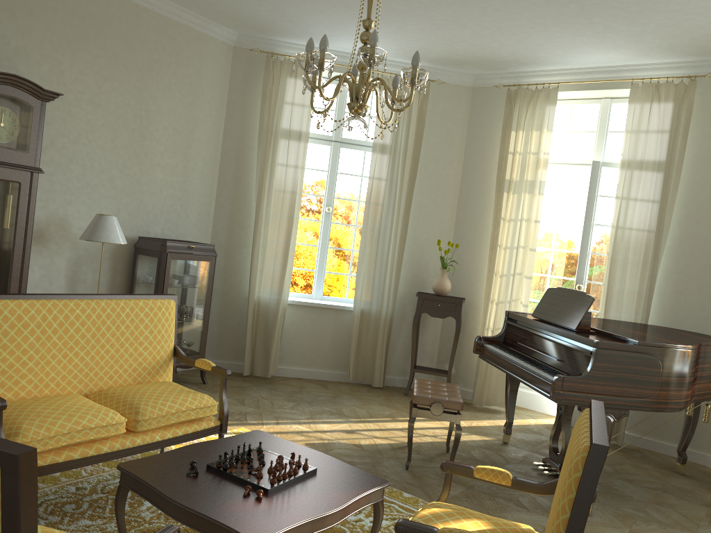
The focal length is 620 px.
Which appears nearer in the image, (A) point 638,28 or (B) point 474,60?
(A) point 638,28

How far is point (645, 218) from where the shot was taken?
18.8 feet

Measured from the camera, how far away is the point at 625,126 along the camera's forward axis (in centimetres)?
585

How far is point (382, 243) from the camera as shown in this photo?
6.75 meters

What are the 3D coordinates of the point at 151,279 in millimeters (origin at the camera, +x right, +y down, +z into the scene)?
(-1871, 118, 5634)

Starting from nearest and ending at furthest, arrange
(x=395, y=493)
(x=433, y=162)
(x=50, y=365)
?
(x=50, y=365), (x=395, y=493), (x=433, y=162)

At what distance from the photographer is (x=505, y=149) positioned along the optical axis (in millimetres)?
6556

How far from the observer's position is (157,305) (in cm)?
394

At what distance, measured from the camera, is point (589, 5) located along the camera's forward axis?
4693 millimetres

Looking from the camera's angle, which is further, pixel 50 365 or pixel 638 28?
pixel 638 28

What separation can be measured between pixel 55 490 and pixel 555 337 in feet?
11.3

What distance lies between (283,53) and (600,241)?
385cm

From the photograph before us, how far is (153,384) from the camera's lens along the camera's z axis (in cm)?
374

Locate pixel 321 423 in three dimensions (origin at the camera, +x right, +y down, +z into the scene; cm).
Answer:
(-30, 135, 529)

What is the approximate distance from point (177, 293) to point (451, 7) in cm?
347

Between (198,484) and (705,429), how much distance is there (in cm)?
481

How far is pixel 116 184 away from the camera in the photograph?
5.68 meters

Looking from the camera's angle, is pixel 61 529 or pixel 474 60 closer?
pixel 61 529

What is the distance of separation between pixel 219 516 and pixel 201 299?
3.79 metres

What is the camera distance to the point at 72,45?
5.19 meters

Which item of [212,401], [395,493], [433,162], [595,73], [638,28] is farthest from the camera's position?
[433,162]

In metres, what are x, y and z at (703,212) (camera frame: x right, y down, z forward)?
(3.15, -0.49, 5.59)

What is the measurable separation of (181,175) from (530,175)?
3.57 m
